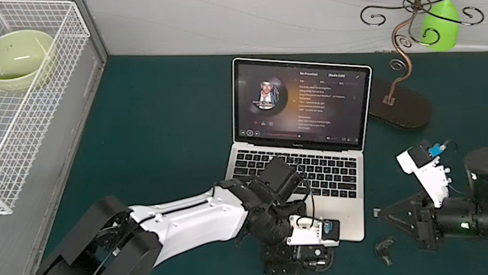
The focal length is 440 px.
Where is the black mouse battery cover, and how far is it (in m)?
(382, 246), 0.895 m
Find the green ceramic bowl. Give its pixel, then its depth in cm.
(11, 60), 74.9 cm
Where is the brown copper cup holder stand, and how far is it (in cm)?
(412, 12), 88.4 cm
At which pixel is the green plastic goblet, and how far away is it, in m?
(443, 19), 0.858 m
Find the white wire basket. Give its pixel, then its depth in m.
(2, 70), 0.720 m
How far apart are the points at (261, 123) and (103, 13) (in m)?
0.523
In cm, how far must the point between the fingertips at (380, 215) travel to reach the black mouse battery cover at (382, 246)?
21.5
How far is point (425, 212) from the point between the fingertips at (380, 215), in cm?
11.0
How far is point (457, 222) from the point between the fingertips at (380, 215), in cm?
13.1
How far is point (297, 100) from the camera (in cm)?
99.9
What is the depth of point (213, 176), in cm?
99.1
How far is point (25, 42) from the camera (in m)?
0.732
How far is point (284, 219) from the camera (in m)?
0.784
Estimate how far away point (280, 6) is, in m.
1.159
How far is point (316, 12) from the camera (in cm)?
114.8
